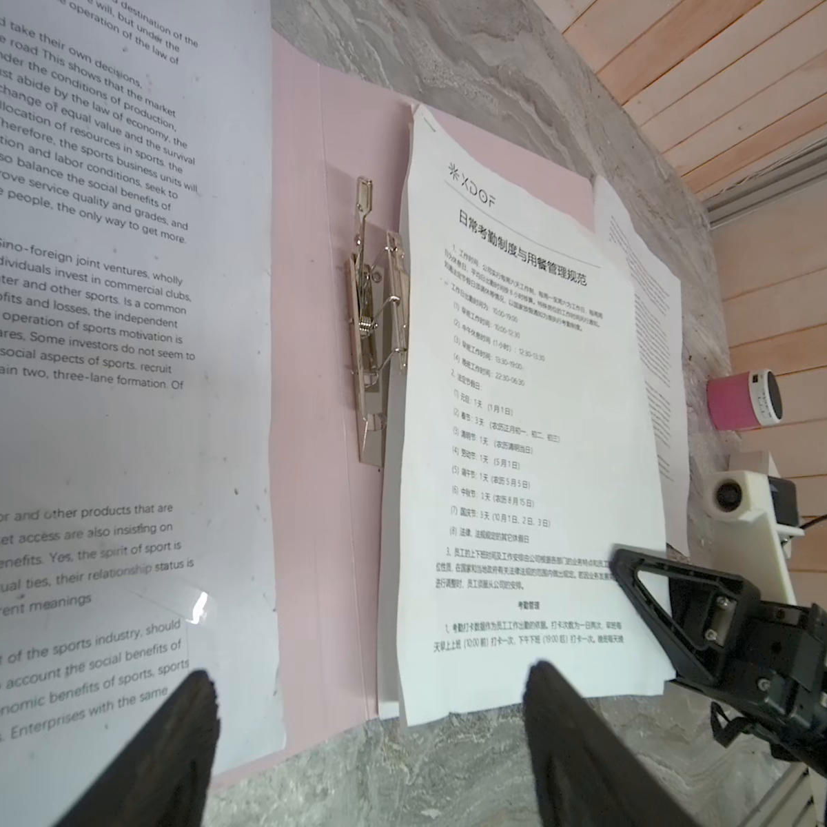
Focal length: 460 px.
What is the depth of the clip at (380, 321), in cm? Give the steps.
Physical size ≈ 2.8 cm
Edge pixels: (350, 323), (408, 320)
Size in pixels = sqrt((408 - 350)^2 + (323 - 320)^2) = 58 px
Distance = focal length * physical size / size in pixels = 460 * 2.8 / 58 = 22.2 cm
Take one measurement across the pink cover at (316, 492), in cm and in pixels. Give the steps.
Physical size ≈ 31.2 cm
Edge pixels: (296, 753), (348, 77)
Size in pixels = sqrt((348 - 296)^2 + (753 - 77)^2) = 678 px
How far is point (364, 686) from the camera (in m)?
0.206
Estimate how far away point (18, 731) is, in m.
0.134
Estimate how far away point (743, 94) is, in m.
0.570
